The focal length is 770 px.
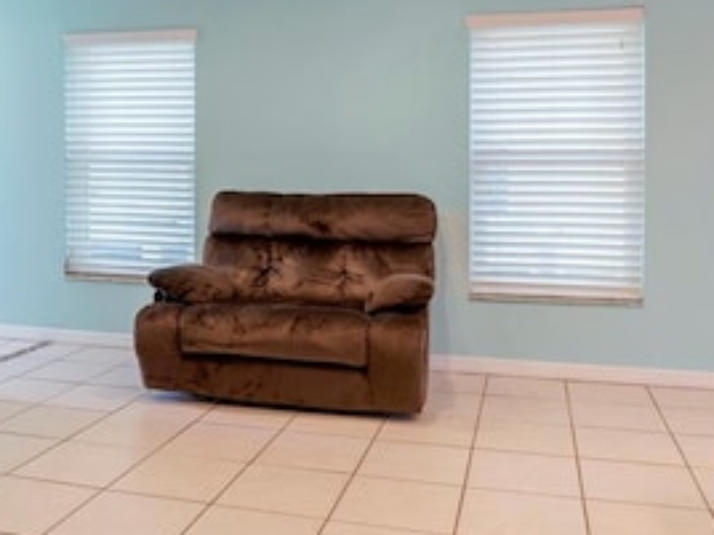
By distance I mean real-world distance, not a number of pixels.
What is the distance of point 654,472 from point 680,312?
4.46 feet

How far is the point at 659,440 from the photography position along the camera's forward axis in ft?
11.9

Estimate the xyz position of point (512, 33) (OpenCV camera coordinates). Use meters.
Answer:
(0.87, -1.34, 4.32)

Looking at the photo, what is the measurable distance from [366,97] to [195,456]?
231 centimetres

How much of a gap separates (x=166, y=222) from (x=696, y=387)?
322 centimetres

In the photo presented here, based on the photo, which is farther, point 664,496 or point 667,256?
point 667,256

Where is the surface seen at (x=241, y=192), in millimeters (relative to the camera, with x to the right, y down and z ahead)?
(-704, -456, 4493)

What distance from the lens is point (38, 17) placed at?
15.7ft

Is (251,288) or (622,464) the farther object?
(251,288)

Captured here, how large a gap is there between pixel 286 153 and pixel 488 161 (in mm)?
1209

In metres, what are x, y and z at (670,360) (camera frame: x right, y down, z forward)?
(1.67, 0.47, 4.44)

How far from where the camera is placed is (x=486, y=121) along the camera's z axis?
174 inches

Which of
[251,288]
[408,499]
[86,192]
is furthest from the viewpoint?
[86,192]

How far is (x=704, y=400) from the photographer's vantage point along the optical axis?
4235 mm

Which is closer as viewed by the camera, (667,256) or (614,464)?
(614,464)

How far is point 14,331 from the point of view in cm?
514

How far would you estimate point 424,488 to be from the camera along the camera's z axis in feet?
10.1

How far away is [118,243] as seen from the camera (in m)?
4.97

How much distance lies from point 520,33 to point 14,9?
331 centimetres

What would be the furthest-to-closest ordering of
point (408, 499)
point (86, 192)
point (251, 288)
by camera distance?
1. point (86, 192)
2. point (251, 288)
3. point (408, 499)

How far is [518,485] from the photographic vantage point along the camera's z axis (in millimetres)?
3119

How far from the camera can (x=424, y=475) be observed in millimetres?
3187

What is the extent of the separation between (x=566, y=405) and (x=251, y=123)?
2.38 m
